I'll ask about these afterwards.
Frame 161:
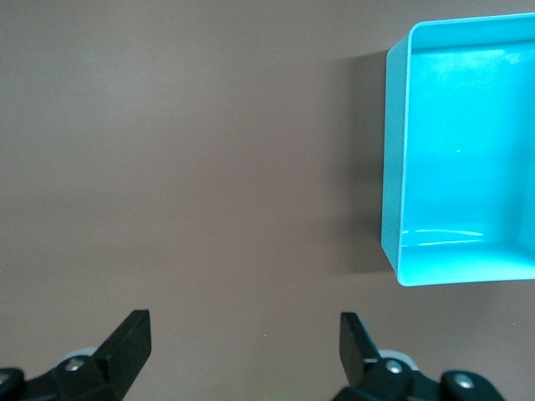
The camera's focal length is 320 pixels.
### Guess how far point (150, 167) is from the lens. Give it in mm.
It's about 494 mm away.

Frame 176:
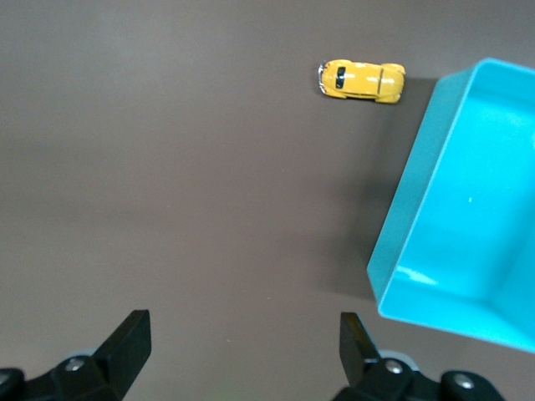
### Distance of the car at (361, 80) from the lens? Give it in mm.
I'd say 411 mm.

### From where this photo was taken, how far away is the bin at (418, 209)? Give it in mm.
It's about 362 mm away.

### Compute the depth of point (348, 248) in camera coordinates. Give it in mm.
504 mm or so.

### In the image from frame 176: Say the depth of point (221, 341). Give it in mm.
It's 560 mm away.

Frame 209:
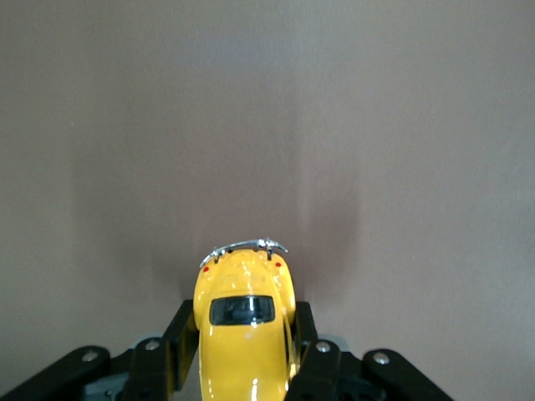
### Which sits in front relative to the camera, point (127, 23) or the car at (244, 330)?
The car at (244, 330) is nearer the lens.

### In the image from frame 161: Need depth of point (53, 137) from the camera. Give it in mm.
Close to 482 mm.

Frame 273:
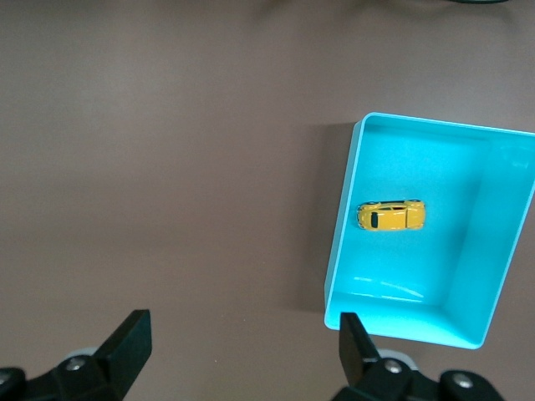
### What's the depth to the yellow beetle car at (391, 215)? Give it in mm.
That's 511 mm.

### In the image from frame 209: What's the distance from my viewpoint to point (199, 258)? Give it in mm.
Somewhere near 161 mm.

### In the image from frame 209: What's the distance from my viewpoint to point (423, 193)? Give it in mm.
159 mm.

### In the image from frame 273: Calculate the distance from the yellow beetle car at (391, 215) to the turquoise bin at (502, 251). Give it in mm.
They're about 157 mm apart.

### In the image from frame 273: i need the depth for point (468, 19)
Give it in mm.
Close to 471 mm.

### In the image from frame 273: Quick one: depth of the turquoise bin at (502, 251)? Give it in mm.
Somewhere near 455 mm.

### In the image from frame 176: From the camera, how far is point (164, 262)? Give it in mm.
About 518 mm from the camera.

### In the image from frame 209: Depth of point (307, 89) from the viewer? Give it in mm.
Looks like 158 mm.

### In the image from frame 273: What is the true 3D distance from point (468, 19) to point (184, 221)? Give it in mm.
Straight line: 547 mm.

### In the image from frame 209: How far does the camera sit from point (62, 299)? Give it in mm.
Estimated at 162 mm.

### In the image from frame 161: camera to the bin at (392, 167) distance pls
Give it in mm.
The bin at (392, 167) sits about 450 mm away.

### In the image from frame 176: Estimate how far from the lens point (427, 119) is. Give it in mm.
Approximately 426 mm.

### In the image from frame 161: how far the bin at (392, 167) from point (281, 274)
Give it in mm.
I get 247 mm.

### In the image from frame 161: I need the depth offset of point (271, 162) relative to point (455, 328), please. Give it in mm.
Looks like -78 mm.

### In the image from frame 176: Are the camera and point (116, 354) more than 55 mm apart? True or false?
true

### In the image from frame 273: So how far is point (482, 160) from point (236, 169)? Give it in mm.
They're about 398 mm apart.

